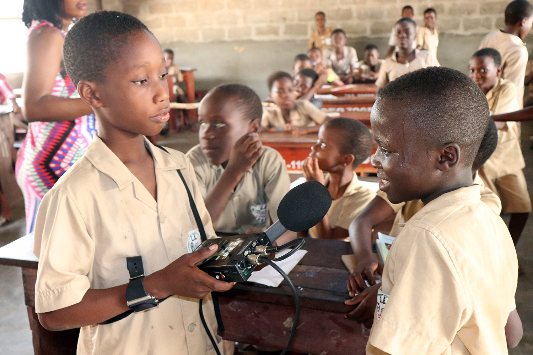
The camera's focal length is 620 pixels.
[request] Work out how long the handheld microphone is. Measure in mm. Return JSON.
[reply] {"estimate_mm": 222}
[request] For my lab report, what is the width of the black foam microphone windscreen in mm? Return JSON.
[reply] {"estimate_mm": 65}
[request] How far back from the lens is the black foam microphone windscreen in mm? Return JSON.
[reply] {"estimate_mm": 955}
[request] The handheld microphone is how far from the camera in mm? Return JSON.
[reply] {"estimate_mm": 942}
